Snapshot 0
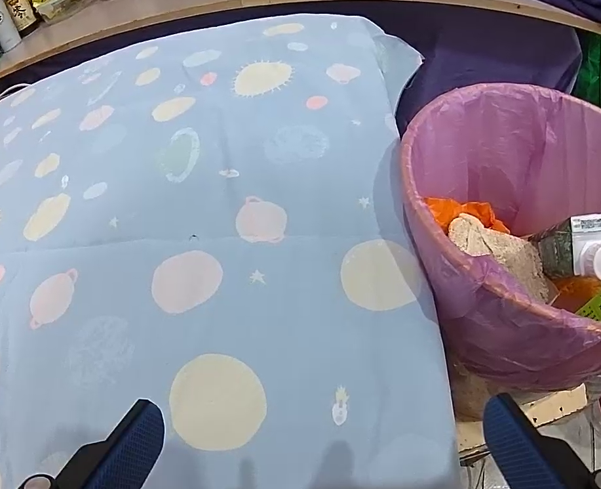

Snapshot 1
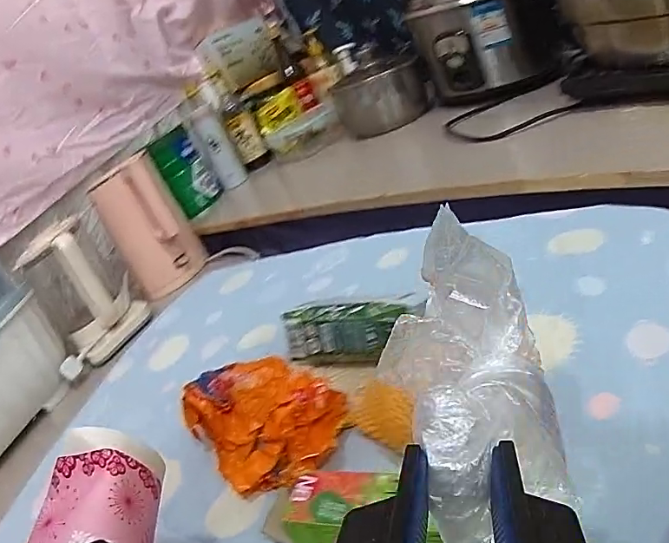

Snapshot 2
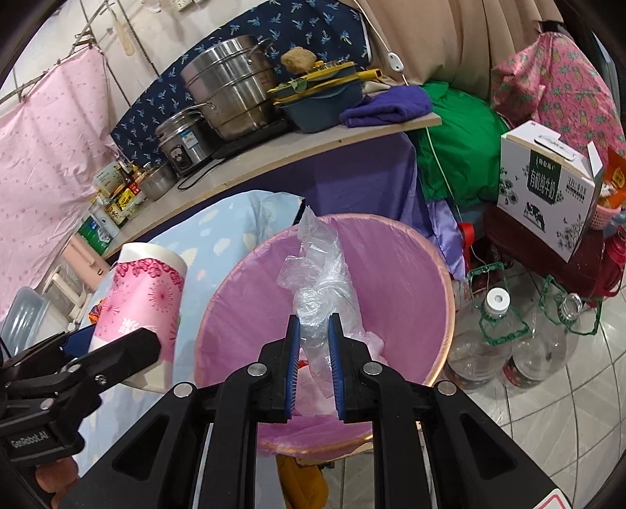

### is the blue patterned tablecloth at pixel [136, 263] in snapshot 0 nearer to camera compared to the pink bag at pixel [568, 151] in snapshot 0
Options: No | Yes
Yes

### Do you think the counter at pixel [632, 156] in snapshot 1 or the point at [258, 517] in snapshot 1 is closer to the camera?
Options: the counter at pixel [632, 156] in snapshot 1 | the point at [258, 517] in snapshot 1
the point at [258, 517] in snapshot 1

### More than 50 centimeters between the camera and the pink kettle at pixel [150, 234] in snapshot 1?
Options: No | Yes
Yes

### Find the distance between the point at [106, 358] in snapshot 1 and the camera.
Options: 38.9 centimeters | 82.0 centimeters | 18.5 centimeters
82.0 centimeters

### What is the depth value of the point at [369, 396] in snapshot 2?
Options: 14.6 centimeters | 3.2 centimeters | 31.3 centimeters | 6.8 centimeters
6.8 centimeters

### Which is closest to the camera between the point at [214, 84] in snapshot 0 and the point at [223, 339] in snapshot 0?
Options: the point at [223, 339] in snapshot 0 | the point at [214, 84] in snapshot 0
the point at [223, 339] in snapshot 0

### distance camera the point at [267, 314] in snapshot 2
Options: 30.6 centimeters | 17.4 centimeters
30.6 centimeters

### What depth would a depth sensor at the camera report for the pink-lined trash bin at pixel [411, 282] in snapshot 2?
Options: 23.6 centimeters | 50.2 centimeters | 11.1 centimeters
23.6 centimeters

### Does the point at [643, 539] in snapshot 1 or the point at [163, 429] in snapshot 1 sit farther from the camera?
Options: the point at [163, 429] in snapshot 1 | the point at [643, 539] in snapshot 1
the point at [163, 429] in snapshot 1

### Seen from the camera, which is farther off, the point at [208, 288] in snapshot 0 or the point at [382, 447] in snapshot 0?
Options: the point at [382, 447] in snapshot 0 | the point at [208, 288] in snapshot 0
the point at [208, 288] in snapshot 0

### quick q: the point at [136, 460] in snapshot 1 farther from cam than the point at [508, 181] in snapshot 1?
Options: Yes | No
No

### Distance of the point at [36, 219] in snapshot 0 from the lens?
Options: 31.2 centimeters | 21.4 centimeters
31.2 centimeters

